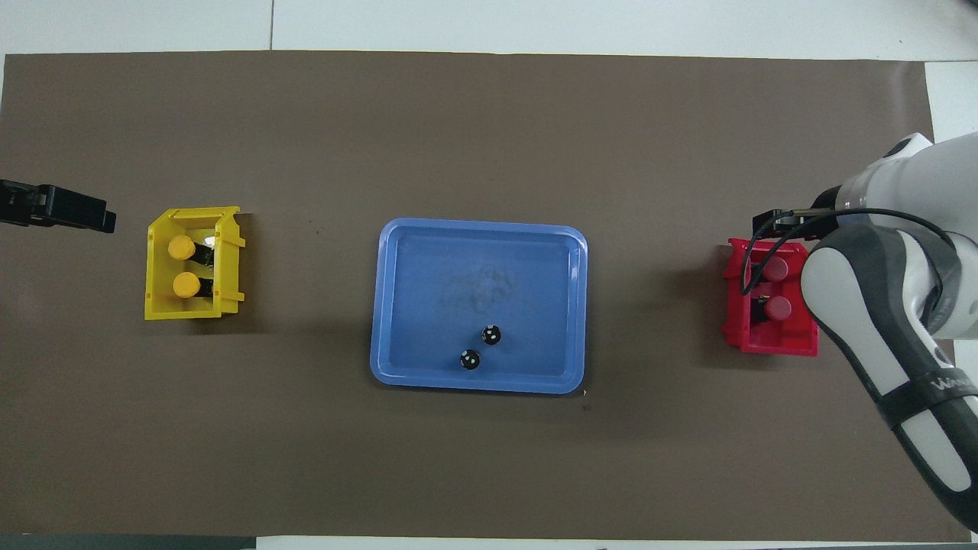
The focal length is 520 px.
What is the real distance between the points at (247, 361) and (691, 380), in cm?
71.4
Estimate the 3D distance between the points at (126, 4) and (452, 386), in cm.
88.0
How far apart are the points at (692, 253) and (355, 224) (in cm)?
55.9
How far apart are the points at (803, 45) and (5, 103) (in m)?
1.37
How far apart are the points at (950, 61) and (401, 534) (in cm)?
121.2
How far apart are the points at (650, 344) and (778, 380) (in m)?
0.21
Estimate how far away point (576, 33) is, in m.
0.91
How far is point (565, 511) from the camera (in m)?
0.81
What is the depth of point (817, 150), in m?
0.88
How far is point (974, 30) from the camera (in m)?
0.90
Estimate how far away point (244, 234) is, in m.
0.86
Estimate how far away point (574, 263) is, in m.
0.84
